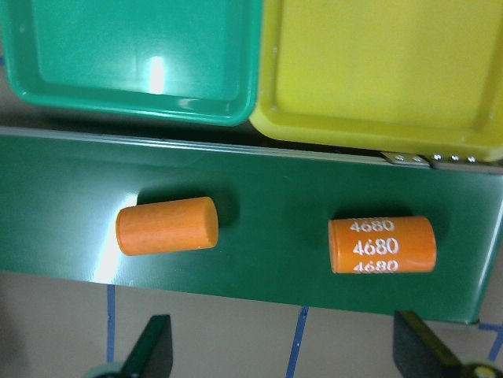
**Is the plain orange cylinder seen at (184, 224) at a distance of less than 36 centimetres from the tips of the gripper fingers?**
Yes.

